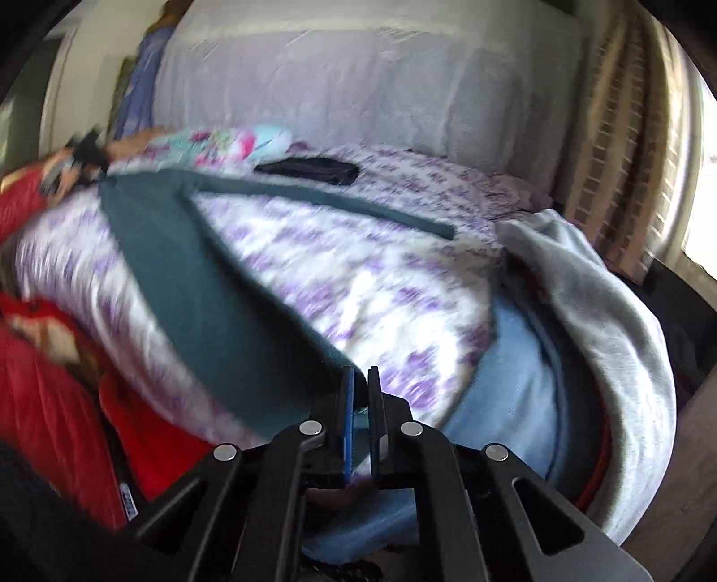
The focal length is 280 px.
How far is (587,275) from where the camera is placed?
0.199m

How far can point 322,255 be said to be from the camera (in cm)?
30.3

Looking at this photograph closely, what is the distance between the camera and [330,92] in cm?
82.5

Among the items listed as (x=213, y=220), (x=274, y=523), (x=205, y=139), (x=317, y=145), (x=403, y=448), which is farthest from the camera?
(x=317, y=145)

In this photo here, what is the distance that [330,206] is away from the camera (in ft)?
1.578

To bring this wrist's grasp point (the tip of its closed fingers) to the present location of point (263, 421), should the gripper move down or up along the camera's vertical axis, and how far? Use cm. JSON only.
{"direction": "down", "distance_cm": 3.1}

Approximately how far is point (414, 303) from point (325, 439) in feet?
0.611

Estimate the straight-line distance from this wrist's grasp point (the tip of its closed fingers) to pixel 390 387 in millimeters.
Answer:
45

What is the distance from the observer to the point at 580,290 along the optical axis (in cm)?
20.2

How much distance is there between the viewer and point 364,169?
0.811 metres

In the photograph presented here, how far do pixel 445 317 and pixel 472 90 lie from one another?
918 mm

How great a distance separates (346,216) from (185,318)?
34.1 centimetres

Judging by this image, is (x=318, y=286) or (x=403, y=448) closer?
(x=403, y=448)

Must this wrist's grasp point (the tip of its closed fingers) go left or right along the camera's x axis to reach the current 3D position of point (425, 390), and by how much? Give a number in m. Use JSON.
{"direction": "right", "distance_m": 0.041}

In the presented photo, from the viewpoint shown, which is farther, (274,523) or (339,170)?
(339,170)

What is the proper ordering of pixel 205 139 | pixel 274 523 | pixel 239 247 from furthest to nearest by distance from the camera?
pixel 205 139 → pixel 239 247 → pixel 274 523

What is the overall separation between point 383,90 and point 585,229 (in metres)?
0.792

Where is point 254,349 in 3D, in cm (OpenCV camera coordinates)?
(-6.9, 2.9, 17.1)

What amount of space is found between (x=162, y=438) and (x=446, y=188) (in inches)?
35.79

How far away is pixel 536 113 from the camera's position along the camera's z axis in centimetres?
65.0

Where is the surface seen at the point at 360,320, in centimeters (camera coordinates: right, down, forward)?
(0.0, 1.2, 21.1)

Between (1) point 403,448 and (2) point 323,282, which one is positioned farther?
(2) point 323,282

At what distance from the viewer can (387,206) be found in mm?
546

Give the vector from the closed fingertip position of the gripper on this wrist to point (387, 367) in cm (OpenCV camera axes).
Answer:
(1.7, 0.4, 4.9)

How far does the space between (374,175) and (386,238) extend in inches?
19.85

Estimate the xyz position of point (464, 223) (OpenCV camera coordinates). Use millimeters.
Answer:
(258, -204, 628)

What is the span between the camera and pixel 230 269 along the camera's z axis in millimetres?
230
